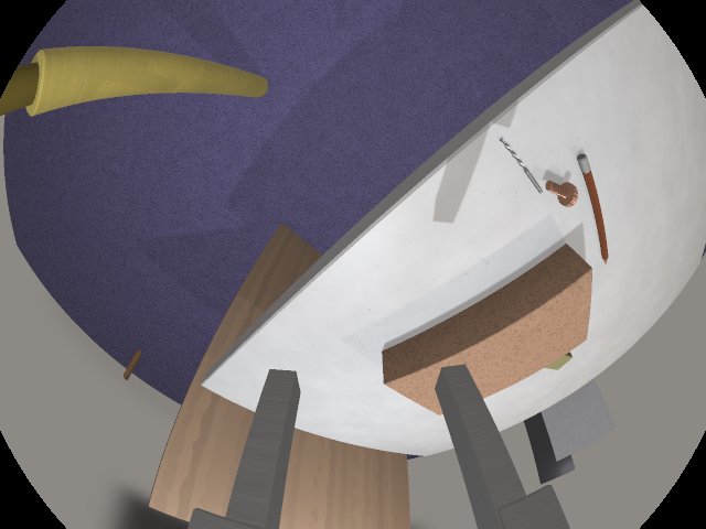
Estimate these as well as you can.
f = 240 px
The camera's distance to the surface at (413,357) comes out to 20.9 centimeters.
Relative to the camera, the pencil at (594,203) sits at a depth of 13.1 centimeters.
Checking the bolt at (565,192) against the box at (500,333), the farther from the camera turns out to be the box.
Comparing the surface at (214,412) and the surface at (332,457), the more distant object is the surface at (332,457).
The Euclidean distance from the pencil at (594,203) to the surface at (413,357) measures 22.1 centimeters.
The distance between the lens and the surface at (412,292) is 19.6 centimeters.
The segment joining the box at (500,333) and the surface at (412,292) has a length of 8.3 centimeters.
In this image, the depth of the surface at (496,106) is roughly 12.5 centimeters.
